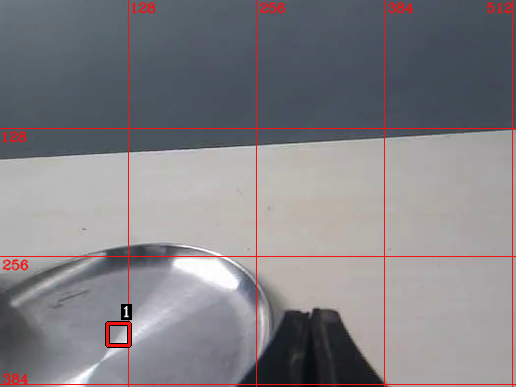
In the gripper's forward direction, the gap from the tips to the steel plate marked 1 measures 224 millimeters.
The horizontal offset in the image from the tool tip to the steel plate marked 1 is 148 millimeters to the left.
